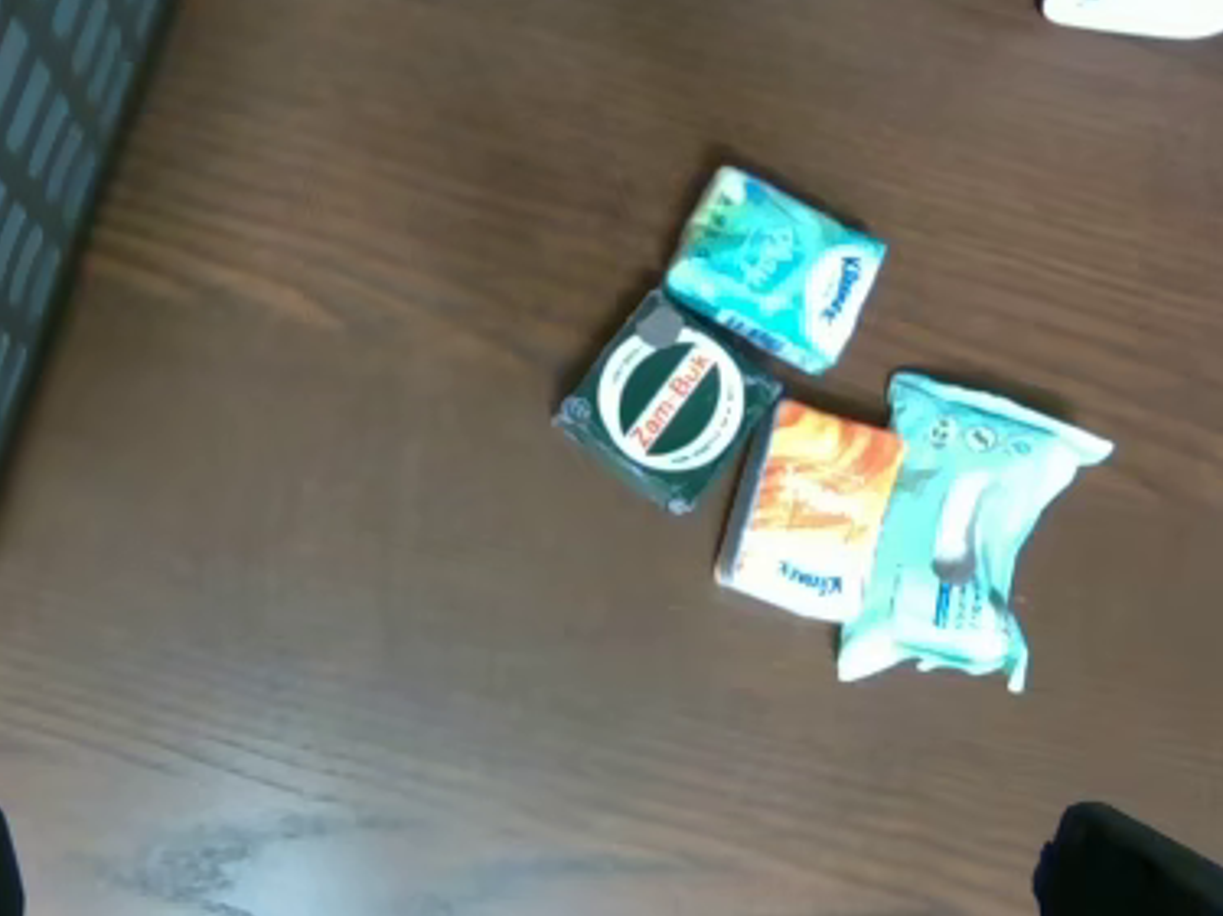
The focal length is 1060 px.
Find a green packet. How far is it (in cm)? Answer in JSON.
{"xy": [666, 405], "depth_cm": 40.2}
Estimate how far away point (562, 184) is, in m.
0.432
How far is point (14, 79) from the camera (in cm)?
28.3
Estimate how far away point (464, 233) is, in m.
0.428
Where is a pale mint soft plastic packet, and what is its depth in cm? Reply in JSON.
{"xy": [993, 458], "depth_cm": 40.0}
